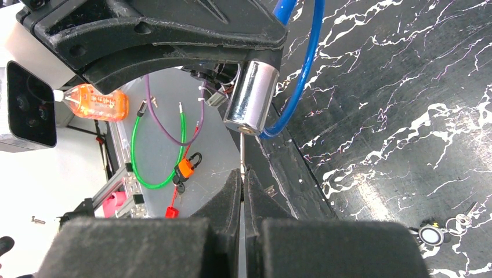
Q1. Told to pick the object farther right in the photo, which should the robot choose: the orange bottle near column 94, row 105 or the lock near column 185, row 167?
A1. The lock

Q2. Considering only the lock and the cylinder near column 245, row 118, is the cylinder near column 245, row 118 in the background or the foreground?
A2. The foreground

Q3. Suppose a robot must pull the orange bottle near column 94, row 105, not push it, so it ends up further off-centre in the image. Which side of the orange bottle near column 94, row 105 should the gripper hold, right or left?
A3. Left

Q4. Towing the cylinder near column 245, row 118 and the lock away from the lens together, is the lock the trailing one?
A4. No

